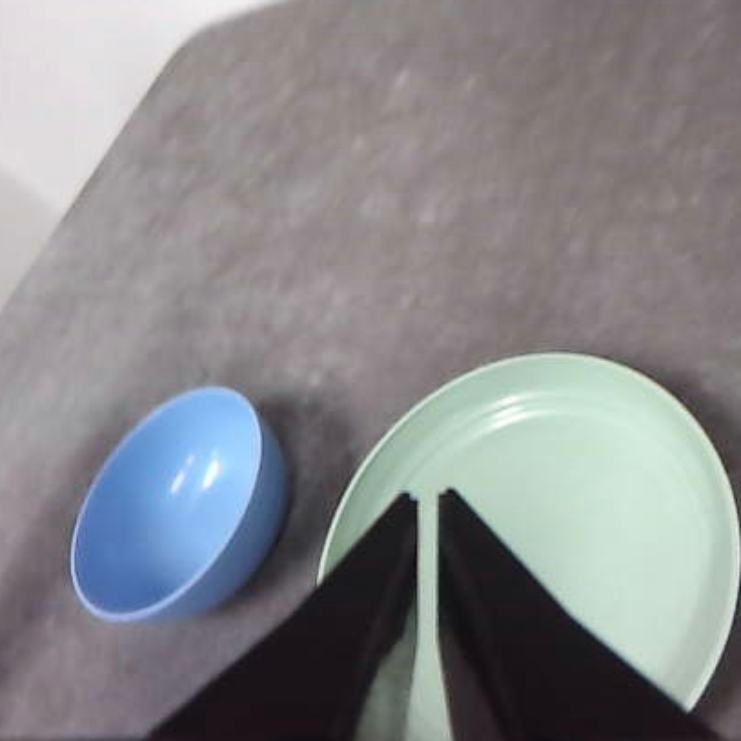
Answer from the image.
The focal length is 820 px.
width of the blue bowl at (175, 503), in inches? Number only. 5.1
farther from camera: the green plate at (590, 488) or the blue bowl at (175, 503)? blue bowl
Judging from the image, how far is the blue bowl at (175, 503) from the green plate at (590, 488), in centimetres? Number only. 26.5
